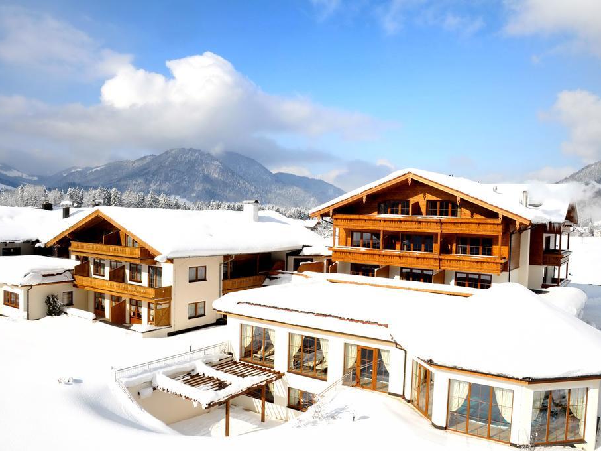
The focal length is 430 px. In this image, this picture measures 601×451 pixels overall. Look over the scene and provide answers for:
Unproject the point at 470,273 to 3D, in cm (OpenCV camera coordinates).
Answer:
(1091, 310, 2796)

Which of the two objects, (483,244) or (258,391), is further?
(483,244)

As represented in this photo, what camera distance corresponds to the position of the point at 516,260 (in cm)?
2864

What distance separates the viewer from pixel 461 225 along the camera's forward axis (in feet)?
87.1

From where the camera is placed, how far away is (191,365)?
21039 mm

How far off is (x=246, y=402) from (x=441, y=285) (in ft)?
43.1

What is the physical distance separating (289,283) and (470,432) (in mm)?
18318

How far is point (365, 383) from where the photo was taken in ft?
62.0

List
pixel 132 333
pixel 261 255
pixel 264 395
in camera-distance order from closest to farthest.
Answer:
1. pixel 264 395
2. pixel 132 333
3. pixel 261 255

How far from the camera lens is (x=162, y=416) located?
20571 mm

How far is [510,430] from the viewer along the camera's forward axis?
14220 mm

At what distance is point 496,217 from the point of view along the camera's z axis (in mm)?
26764

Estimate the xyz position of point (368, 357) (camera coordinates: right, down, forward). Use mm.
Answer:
(2967, 5790, 18993)

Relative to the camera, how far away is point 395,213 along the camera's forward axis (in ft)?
98.7

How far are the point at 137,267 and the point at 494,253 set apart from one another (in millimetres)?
23695

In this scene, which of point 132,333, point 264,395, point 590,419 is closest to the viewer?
point 590,419

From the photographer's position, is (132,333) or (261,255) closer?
(132,333)

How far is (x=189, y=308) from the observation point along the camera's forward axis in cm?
2867

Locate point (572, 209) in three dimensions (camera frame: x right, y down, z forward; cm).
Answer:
(2052, -117, 3291)

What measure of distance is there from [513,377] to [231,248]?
2104 cm

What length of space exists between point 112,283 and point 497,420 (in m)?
24.8

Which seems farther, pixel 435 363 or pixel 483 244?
pixel 483 244

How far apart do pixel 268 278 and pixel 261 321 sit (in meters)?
13.7
